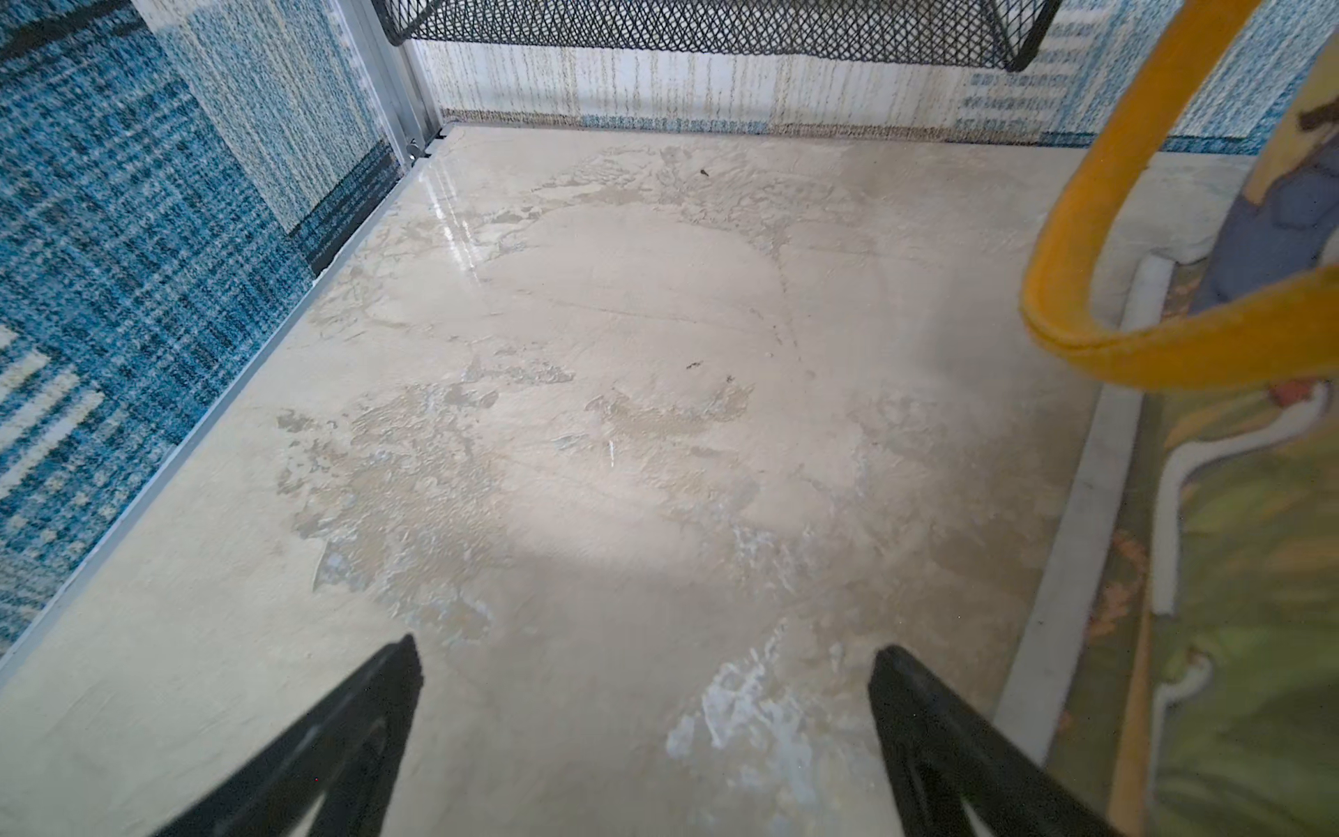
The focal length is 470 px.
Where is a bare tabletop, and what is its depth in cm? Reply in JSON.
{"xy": [581, 363], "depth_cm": 23.0}
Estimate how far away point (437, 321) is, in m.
0.253
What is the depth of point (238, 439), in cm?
21.4
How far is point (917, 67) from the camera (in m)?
0.335
